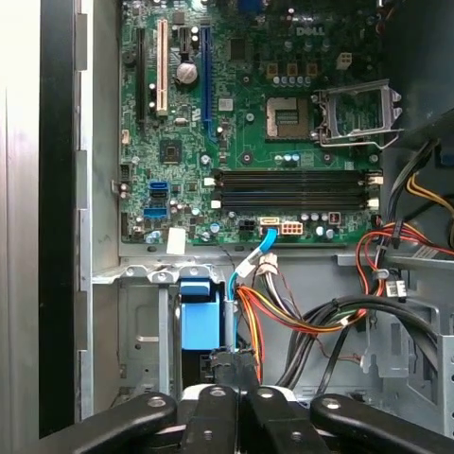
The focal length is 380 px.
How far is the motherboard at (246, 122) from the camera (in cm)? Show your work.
True size ≈ 24.8 cm
Edge pixels: (121, 122), (392, 122)
Size in pixels = 392 − 121 = 271 px
Distance = focal length × true size / size in pixels = 380 × 24.8 / 271 = 34.8 cm
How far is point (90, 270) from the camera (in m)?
0.205
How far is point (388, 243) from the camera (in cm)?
33.8
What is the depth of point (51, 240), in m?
0.198
